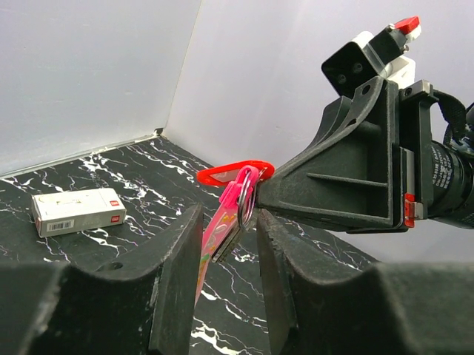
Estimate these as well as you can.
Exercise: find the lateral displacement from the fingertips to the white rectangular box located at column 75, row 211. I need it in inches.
Left 8.5 inches.
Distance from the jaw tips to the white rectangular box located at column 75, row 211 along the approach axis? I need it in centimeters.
14.0 centimeters.
